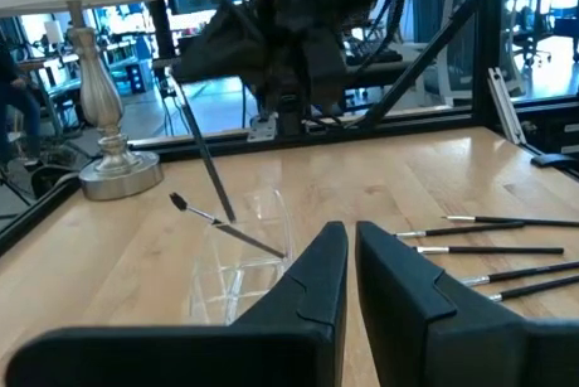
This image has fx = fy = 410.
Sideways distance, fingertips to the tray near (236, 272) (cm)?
left 8.2
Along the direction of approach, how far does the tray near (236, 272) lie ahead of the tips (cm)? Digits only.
25.7
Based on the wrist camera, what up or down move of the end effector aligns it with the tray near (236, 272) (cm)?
down 19.1
